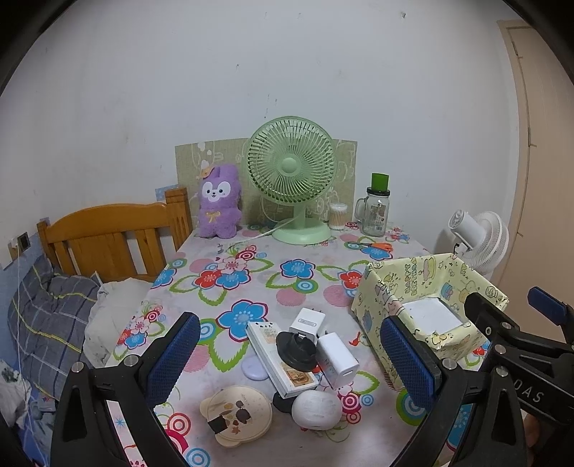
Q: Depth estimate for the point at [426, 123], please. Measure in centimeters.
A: Around 60.5cm
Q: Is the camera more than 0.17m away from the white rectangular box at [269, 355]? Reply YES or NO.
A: YES
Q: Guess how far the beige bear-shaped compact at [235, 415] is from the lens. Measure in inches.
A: Around 7.3in
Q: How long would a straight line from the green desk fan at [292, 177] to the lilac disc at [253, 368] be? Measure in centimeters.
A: Around 38.7cm
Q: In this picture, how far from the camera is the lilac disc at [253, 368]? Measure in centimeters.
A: Around 24.5cm
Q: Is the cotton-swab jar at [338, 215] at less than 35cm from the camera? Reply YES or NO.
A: NO
